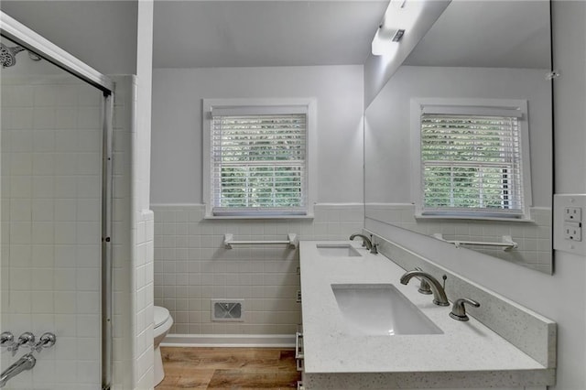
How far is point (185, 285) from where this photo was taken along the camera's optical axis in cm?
233

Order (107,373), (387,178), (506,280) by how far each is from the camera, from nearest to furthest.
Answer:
(506,280) < (107,373) < (387,178)

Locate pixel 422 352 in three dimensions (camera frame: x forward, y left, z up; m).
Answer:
(0.70, -0.34, -0.41)

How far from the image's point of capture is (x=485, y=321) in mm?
849

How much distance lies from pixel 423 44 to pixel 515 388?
136 centimetres

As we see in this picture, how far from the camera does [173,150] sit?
2.36 m

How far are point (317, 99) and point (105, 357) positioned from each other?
2211 millimetres

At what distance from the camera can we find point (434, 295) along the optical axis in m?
1.01

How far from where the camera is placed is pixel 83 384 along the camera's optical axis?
1210mm

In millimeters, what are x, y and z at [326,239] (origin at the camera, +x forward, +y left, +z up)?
(2363, -294, -391)

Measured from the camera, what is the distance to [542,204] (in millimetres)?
692

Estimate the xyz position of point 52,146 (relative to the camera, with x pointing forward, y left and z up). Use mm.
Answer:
(1259, 1127, 225)

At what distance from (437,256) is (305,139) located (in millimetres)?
1483

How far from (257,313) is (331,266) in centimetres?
116

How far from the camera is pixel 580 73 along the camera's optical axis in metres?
0.60

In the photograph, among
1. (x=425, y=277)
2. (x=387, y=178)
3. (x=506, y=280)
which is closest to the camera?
(x=506, y=280)

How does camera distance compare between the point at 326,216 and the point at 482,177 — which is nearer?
the point at 482,177

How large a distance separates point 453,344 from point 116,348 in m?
1.34

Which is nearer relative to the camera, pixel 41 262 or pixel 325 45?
pixel 41 262

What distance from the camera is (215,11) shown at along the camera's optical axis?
1.71 meters

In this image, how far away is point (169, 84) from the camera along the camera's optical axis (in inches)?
93.2

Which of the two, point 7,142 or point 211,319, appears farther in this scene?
point 211,319

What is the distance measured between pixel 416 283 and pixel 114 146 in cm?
152
